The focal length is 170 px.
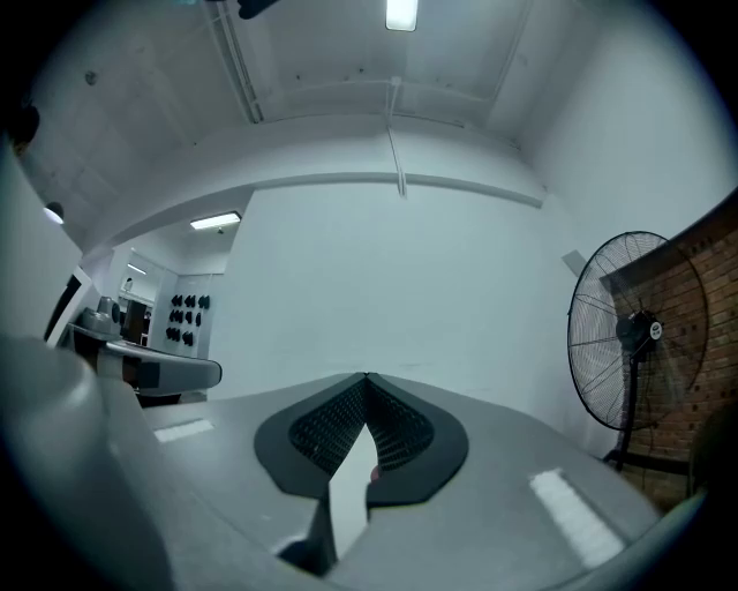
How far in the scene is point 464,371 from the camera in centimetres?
64.8

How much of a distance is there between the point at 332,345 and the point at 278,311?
29.0 centimetres

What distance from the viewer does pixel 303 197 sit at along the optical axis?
923 mm

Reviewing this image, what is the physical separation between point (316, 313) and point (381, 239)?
0.463m

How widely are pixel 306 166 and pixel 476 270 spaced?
118.9cm

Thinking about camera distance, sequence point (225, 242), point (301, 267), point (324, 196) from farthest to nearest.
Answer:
point (225, 242), point (324, 196), point (301, 267)

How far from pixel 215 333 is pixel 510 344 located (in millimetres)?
1431

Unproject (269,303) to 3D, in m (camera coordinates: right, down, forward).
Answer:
(-0.457, 0.057, 0.729)

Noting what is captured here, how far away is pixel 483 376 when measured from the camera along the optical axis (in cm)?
63.8

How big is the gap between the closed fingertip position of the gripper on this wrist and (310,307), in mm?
667

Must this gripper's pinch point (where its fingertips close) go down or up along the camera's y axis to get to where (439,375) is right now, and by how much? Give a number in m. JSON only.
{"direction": "down", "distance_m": 0.297}

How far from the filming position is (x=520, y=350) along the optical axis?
66.9cm

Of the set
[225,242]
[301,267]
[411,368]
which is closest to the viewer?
[411,368]

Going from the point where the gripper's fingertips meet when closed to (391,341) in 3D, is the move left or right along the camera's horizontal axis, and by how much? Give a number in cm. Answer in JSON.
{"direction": "right", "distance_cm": 9.7}

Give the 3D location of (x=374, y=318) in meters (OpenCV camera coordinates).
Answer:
(0.020, 0.114, 0.716)

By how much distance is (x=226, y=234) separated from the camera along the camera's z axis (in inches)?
98.81

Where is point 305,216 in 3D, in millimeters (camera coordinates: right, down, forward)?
(-353, -406, 879)

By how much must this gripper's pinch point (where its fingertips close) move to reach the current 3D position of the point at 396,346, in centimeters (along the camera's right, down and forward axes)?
(11.5, 17.5, 57.4)

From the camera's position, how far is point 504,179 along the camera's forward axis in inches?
37.96

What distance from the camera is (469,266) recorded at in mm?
799

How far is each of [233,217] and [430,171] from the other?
268.5 centimetres

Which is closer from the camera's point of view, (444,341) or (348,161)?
(444,341)

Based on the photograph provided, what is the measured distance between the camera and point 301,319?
0.709 metres

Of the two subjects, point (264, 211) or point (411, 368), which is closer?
point (411, 368)

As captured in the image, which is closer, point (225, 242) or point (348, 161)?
point (348, 161)

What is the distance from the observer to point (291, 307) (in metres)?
0.724

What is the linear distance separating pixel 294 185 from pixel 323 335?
0.943 m
